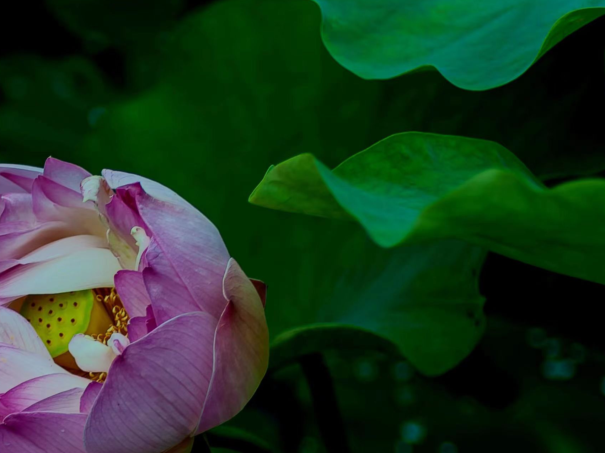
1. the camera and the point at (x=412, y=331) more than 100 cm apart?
no
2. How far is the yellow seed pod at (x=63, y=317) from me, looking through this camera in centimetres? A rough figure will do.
Maybe 63 cm.
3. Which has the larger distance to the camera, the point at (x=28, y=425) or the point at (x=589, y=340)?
The point at (x=589, y=340) is farther.
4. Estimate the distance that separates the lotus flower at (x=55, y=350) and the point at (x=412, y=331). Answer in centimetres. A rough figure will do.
My estimate is 16 cm.
